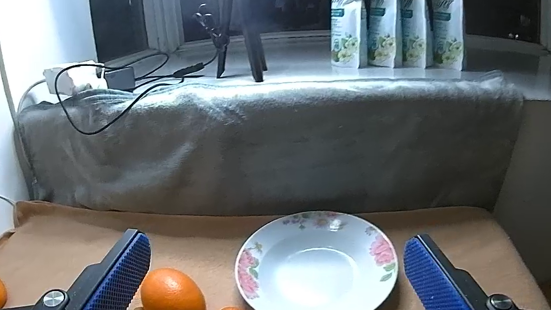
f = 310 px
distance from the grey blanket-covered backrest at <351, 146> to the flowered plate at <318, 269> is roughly 6.1 inches
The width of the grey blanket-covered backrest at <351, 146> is 6.9 inches.
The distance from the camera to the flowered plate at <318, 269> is 13.3 inches.
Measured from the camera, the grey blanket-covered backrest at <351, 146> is 14.6 inches away.
